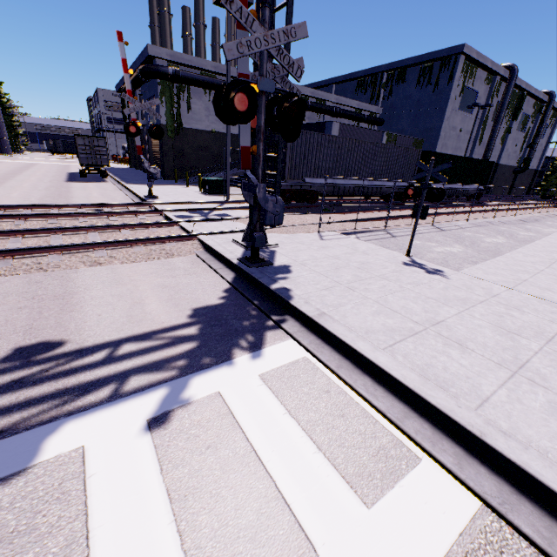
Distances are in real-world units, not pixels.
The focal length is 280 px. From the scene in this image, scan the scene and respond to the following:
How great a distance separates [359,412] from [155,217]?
38.1 feet

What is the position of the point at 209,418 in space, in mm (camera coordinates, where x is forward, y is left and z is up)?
(3109, 772, -1560)

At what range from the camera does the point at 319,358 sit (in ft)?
13.5

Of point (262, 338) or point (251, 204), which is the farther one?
point (251, 204)

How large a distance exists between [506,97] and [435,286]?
47.2 metres

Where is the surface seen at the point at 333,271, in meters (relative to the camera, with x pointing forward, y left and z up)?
(7.02, -1.39, 0.19)

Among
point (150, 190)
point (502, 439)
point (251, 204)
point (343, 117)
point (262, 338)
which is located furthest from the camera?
point (343, 117)

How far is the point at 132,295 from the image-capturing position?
18.4 ft

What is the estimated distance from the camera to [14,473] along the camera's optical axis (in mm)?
2449

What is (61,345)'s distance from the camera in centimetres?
405

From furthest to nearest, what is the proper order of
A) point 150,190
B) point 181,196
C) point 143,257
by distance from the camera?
point 181,196
point 150,190
point 143,257

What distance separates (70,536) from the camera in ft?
6.82

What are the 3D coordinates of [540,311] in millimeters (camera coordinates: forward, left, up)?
(5715, -5367, -670)

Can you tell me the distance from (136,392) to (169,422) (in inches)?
26.3

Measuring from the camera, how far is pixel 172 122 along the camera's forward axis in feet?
85.8

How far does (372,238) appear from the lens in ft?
37.7

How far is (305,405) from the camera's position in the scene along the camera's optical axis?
11.1 ft

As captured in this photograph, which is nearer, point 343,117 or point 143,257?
point 143,257

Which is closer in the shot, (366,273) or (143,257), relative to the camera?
(366,273)

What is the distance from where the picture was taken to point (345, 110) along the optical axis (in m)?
35.8

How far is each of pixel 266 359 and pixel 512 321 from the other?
469cm

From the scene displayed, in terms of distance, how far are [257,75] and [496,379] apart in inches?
293

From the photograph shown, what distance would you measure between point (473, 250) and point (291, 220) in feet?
25.4
